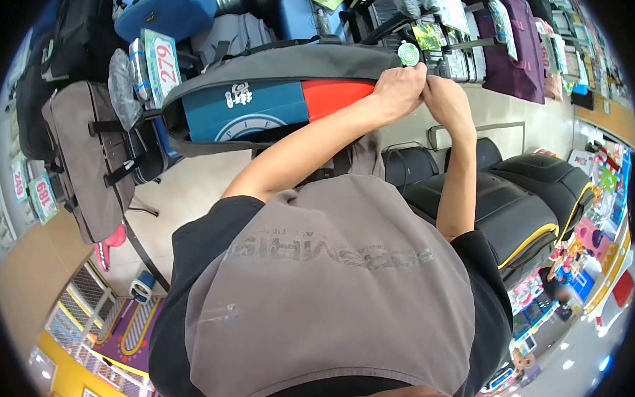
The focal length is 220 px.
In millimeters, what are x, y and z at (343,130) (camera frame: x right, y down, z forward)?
(39, -99, 306)

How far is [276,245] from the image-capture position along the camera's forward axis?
19.1 cm

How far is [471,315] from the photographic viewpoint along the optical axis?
0.514ft

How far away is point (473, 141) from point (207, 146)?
48.9 centimetres

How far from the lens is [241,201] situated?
0.253m

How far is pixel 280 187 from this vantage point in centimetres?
30.7

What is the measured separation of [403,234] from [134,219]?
236.4 centimetres

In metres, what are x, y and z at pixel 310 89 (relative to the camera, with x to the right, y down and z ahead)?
(-0.012, -0.205, 0.372)

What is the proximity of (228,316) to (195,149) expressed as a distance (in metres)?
0.352

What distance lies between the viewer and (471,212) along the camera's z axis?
331mm

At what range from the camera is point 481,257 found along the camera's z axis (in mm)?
248

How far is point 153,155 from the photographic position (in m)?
0.738

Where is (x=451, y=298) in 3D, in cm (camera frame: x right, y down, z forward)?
(13.3, 9.8, 16.8)

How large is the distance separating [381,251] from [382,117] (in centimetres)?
20.8

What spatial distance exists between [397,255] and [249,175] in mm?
205

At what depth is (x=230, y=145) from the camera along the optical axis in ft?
1.271

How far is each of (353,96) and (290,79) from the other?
123mm

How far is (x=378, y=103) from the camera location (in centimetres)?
31.3
